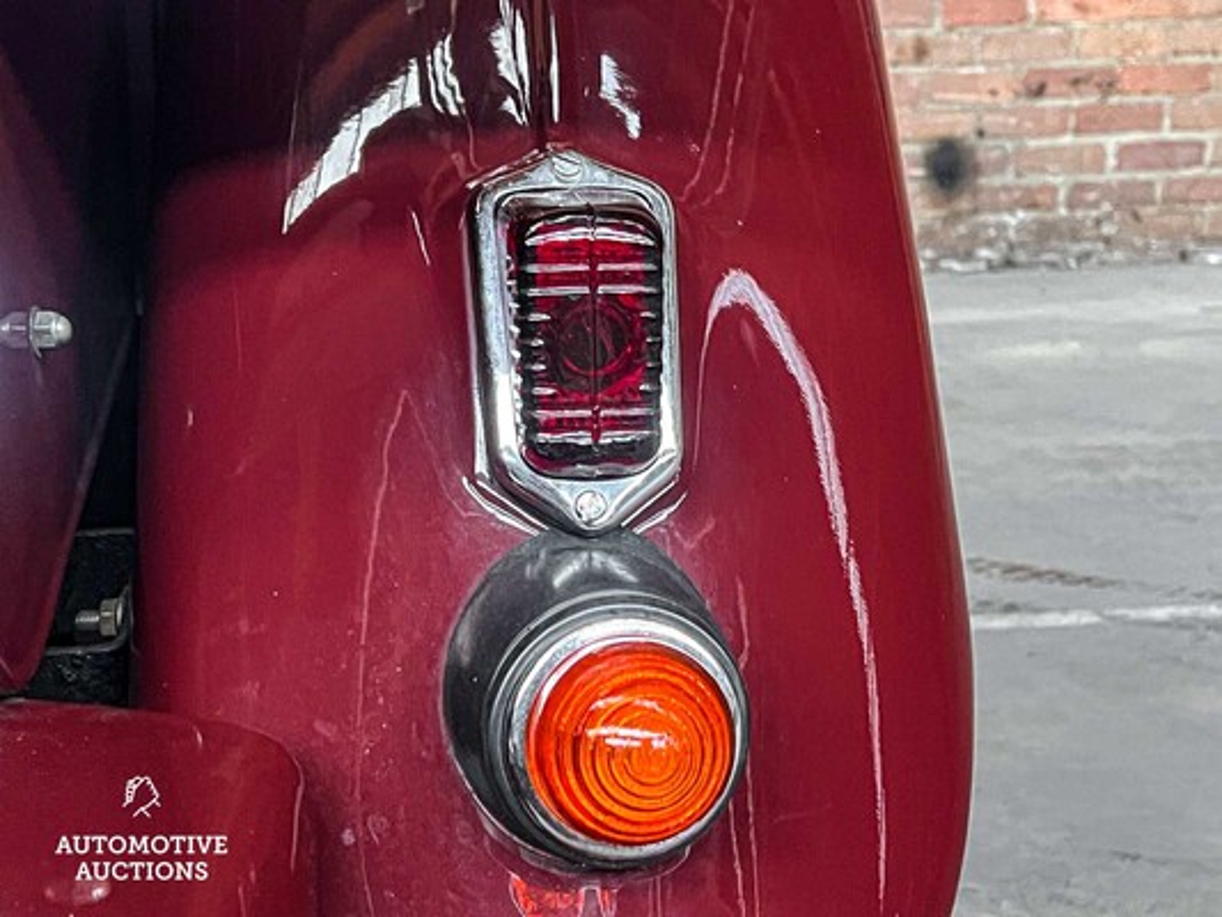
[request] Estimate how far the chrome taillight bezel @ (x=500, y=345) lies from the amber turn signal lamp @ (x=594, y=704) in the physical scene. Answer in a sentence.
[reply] It's about 10.7 cm.
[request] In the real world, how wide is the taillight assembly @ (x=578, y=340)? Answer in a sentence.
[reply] I'd say 5.4 cm.
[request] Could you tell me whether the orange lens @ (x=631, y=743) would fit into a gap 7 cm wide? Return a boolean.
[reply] True
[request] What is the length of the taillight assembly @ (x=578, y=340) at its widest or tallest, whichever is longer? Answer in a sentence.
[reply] It comes to about 10.4 cm.
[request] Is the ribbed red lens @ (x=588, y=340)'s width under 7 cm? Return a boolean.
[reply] True
